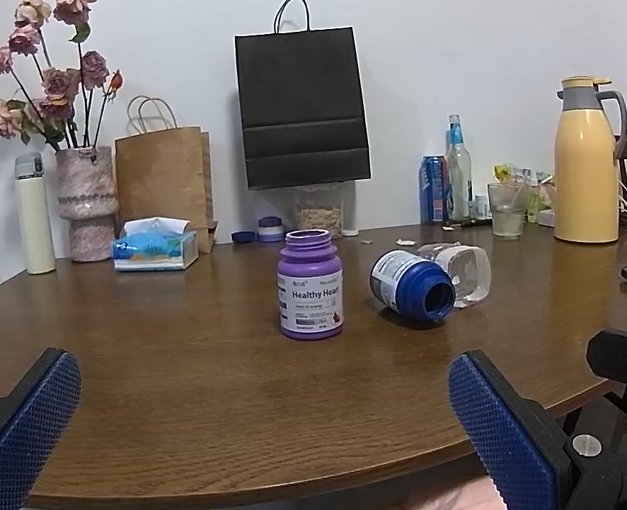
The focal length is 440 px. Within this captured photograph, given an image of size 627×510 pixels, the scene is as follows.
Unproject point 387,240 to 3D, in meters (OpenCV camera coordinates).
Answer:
(0.153, -0.029, 0.889)

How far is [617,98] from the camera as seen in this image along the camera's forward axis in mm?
624

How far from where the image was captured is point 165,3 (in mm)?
843

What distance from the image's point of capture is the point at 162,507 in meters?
0.20

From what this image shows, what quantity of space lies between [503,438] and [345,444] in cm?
18.8

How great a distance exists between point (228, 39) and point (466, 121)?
633mm

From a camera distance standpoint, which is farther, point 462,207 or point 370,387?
point 462,207

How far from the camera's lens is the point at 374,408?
0.29 metres

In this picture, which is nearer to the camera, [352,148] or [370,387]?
[370,387]

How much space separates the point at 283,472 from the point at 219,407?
0.09m

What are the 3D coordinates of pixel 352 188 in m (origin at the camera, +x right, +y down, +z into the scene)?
(0.093, -0.158, 1.029)

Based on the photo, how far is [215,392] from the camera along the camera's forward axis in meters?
0.32

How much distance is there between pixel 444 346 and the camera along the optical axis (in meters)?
0.39

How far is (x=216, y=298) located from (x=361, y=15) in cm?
78.5

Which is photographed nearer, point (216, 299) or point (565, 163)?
point (216, 299)

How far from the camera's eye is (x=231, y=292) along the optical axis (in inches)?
23.12

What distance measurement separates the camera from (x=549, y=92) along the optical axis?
1107mm

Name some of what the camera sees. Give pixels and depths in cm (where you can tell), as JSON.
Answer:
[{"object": "purple bottle", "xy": [310, 285], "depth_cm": 40.4}, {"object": "brown wooden table", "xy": [194, 411], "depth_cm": 29.6}, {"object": "tissue box", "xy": [156, 251], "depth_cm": 71.4}, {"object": "blue open bottle", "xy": [410, 285], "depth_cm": 41.9}, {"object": "clear glass cup", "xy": [470, 271]}]
